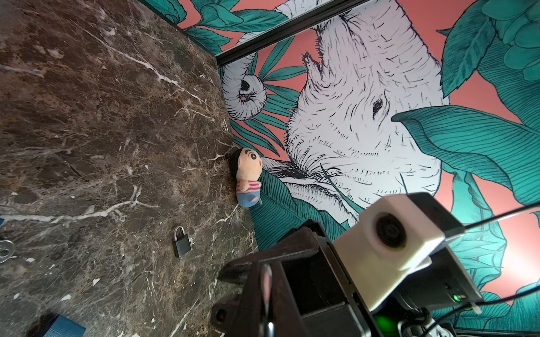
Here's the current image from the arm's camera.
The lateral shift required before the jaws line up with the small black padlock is 15.4 centimetres left.
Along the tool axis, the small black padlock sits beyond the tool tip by 19.7 centimetres.
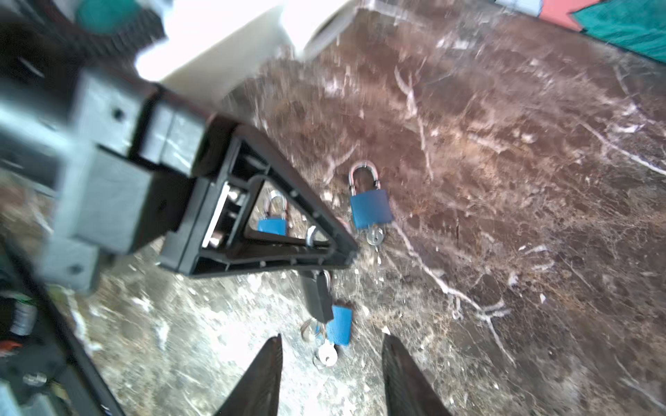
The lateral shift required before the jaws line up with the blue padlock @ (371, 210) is 5.1 centimetres right.
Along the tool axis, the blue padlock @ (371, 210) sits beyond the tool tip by 18.5 centimetres.
